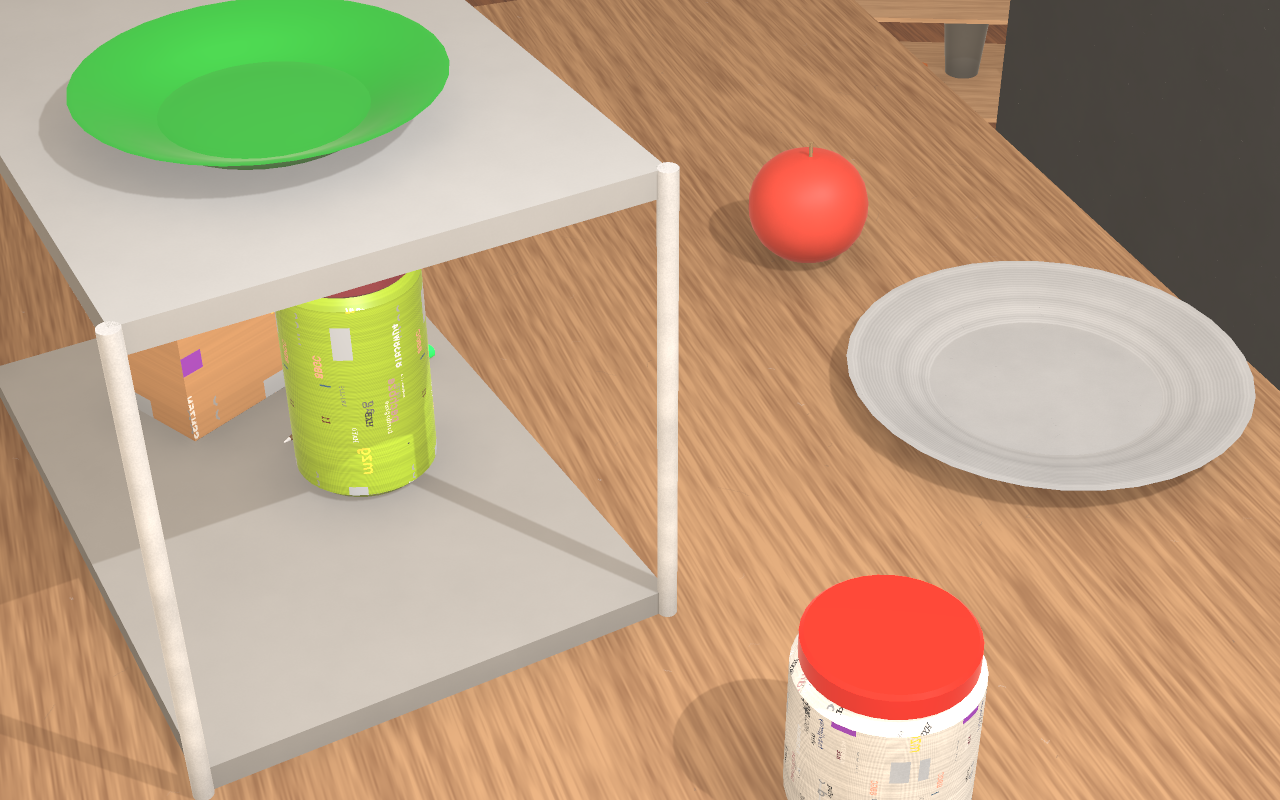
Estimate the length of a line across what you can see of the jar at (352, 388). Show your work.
True span ≈ 7.8 cm
Edge pixels: (287, 398), (430, 377)
Apparent span = √((430 - 287)² + (398 - 377)²) = 145 px
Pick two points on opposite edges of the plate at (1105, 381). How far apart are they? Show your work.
True span ≈ 24.1 cm
Edge pixels: (847, 353), (1254, 398)
Apparent span = √((1254 - 847)² + (398 - 353)²) = 409 px
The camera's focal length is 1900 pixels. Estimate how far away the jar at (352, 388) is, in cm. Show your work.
Depth = focal length × true span / apparent span = 1900 × 7.8 / 145 = 102.2 cm
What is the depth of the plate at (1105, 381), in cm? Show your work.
Depth = focal length × true span / apparent span = 1900 × 24.1 / 409 = 112.0 cm
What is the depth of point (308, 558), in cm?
101.3
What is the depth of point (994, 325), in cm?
120.9
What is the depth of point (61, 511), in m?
1.06
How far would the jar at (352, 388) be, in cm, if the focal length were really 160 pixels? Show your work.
Depth = focal length × true span / apparent span = 160 × 7.8 / 145 = 8.6 cm
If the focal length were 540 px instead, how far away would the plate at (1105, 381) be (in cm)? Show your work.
Depth = focal length × true span / apparent span = 540 × 24.1 / 409 = 31.8 cm
